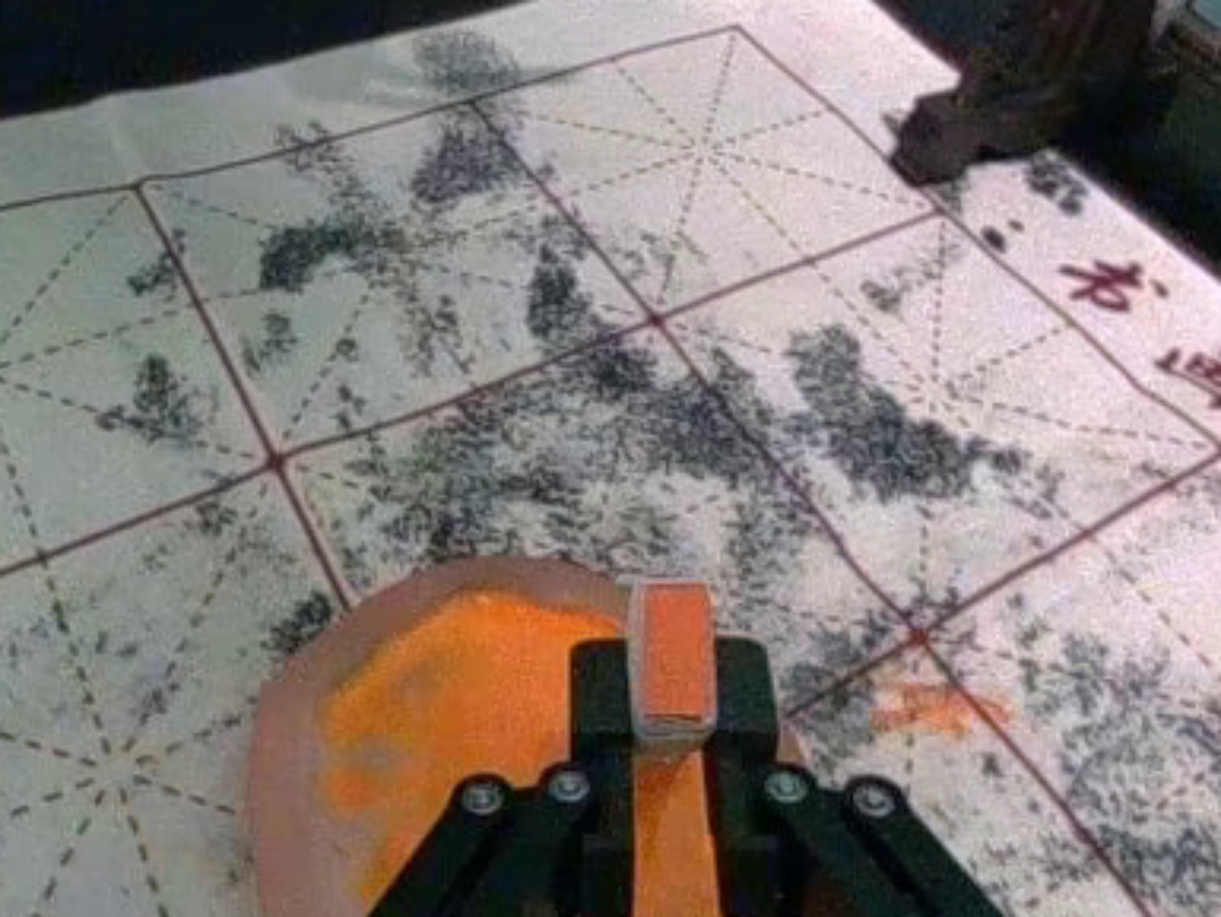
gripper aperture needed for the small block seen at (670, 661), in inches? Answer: 0.4 in
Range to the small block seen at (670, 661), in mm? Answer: 153 mm
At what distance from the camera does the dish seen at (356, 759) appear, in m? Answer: 0.213 m
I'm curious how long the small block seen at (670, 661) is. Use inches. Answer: 0.7 in
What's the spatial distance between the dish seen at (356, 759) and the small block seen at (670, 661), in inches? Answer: 3.4 in
